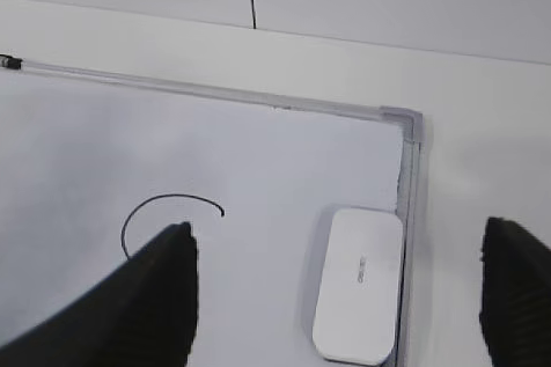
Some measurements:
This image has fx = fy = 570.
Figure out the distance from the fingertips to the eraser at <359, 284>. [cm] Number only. 33.7
